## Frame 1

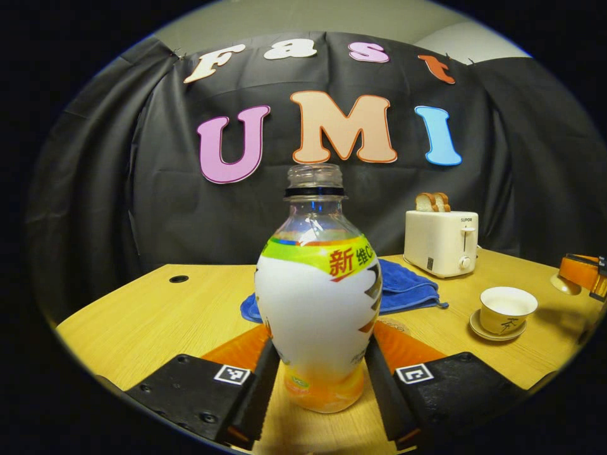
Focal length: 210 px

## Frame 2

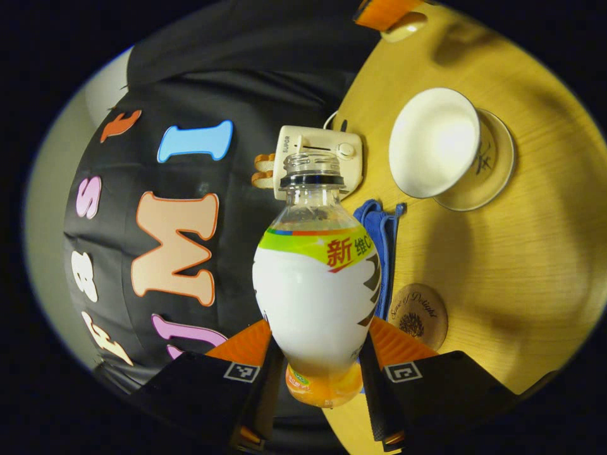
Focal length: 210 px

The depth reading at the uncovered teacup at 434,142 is 139 mm.
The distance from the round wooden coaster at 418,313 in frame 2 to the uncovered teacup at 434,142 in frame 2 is 195 mm.
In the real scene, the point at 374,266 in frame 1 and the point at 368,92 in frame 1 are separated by 898 mm, point to point.
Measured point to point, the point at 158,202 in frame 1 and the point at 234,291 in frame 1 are 550 mm apart.
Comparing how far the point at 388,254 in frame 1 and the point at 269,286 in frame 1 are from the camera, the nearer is the point at 269,286 in frame 1.
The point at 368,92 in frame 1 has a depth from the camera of 641 mm.
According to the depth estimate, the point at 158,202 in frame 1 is 637 mm from the camera.
